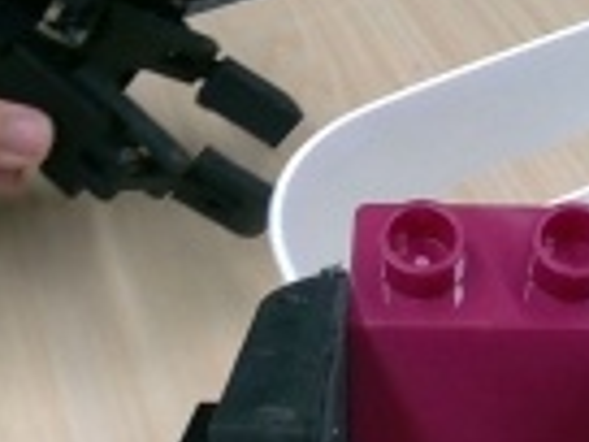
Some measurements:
* **distance from camera to the point at [500, 227]:** 0.11 meters
* **distance to the point at [132, 201] minus distance to the point at [578, 370]:** 0.33 meters
* **distance camera to the point at [266, 171]:** 0.42 meters
* **Euclidean distance the point at [132, 201] to the point at [93, 36]:** 0.08 meters
* **distance the point at [266, 171] to the point at [578, 370]:** 0.33 meters
* **real distance the point at [500, 227] to the point at [101, 435]:** 0.27 meters
* **the point at [586, 10] depth estimate:** 0.46 meters
* **distance from camera to the point at [101, 435]:** 0.35 meters
